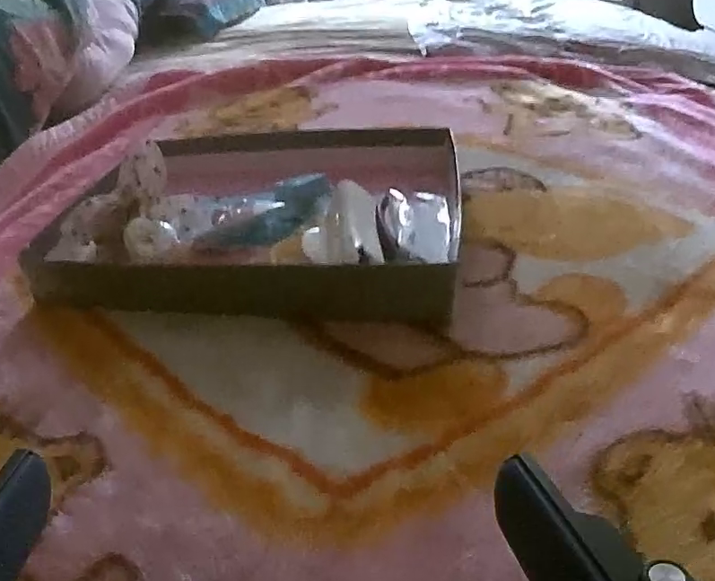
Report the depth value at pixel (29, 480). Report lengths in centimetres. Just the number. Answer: 9.3
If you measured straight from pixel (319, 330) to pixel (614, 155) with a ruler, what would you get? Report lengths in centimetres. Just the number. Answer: 37.0
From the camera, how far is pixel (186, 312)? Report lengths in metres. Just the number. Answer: 0.334
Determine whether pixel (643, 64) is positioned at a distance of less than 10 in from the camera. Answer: No
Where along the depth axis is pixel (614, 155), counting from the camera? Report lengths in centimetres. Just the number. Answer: 49.8
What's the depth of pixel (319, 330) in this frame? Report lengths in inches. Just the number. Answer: 12.4
